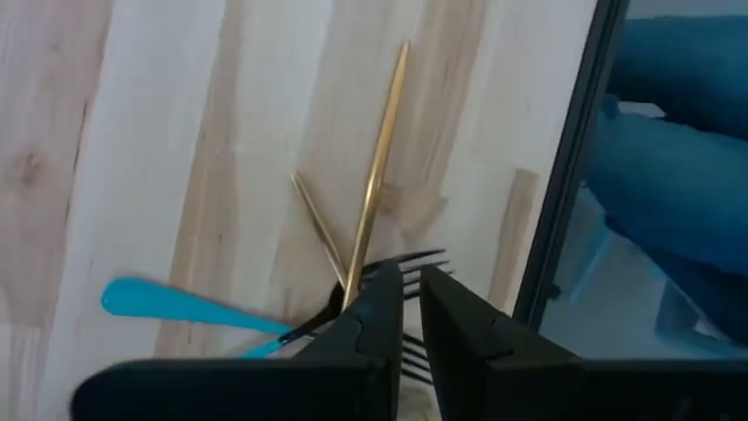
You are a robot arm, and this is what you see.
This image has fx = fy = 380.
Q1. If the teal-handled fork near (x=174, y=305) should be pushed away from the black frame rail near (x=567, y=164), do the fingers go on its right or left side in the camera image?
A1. Right

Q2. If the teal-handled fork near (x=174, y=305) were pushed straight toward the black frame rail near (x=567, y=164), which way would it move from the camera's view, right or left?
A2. Right

